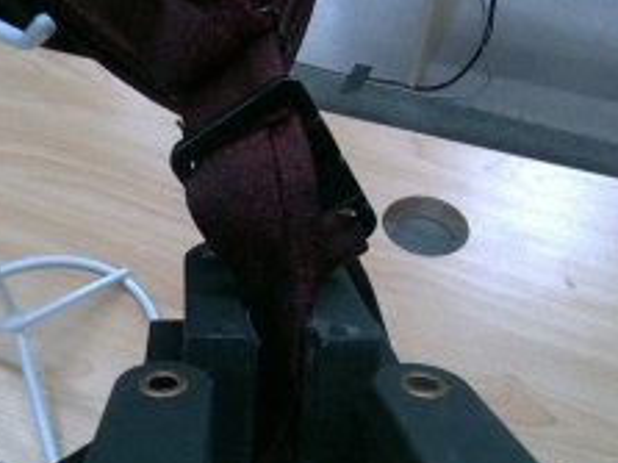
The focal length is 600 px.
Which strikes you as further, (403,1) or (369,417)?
(403,1)

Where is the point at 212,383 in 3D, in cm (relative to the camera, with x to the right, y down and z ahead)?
(-1.2, 1.8, 7.1)

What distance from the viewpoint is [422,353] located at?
12.22 inches

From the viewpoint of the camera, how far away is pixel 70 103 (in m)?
0.442

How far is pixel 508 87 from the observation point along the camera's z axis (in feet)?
5.400

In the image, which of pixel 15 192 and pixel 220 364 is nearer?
pixel 220 364

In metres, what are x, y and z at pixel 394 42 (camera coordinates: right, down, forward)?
(0.229, -0.526, 1.773)

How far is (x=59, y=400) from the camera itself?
274 mm

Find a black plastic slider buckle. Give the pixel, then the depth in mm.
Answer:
(248, 120), 83 mm

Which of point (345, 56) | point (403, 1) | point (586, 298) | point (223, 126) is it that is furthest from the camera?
point (403, 1)

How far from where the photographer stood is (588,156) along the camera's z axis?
147.4 cm

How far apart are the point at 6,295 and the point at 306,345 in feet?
0.753

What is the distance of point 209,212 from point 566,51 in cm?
187.9

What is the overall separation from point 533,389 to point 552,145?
4.266ft

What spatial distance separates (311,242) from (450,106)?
5.133ft

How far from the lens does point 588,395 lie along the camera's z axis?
30.2 cm

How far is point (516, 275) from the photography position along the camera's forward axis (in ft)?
1.147

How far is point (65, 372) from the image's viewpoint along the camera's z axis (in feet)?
0.934
